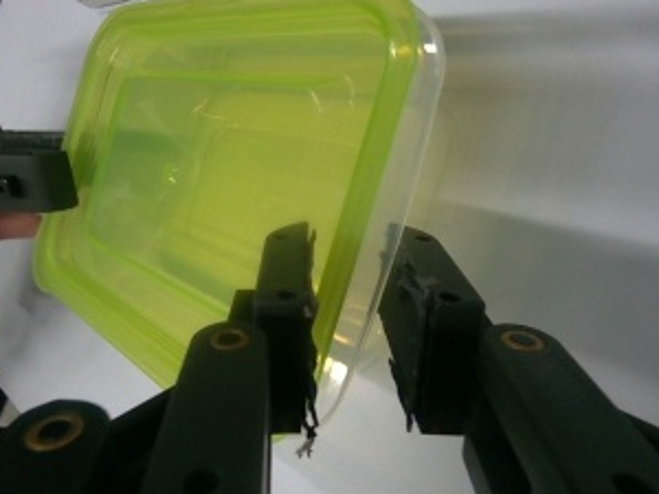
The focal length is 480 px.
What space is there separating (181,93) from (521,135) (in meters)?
0.12

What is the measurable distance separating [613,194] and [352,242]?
0.231 ft

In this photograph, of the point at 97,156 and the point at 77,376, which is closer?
the point at 97,156

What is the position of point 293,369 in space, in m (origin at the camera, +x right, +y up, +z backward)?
(-0.006, -0.019, -0.074)

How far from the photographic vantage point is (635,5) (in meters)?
0.12

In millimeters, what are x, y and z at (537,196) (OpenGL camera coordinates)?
(54, 13, -127)

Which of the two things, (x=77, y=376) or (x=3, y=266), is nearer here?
(x=77, y=376)

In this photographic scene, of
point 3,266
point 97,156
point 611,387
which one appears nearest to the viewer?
point 611,387

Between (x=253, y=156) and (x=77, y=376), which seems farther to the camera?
(x=77, y=376)

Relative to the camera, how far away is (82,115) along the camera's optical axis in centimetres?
18.6

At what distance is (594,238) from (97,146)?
0.598 feet

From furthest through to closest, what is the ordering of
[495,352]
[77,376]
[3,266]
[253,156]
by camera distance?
[3,266] → [77,376] → [253,156] → [495,352]

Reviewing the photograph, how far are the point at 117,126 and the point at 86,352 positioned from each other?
0.12m

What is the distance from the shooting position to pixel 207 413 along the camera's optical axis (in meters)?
0.05

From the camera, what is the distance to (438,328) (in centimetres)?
7.1

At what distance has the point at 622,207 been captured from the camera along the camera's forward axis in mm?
115

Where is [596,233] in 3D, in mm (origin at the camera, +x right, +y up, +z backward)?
(63, 3, -118)

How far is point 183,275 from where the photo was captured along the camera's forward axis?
0.17 m

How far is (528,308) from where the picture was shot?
0.404 feet

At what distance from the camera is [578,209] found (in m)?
0.12

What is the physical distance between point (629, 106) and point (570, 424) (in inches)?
3.80

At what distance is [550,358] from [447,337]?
14 mm

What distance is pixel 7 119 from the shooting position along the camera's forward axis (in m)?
0.37
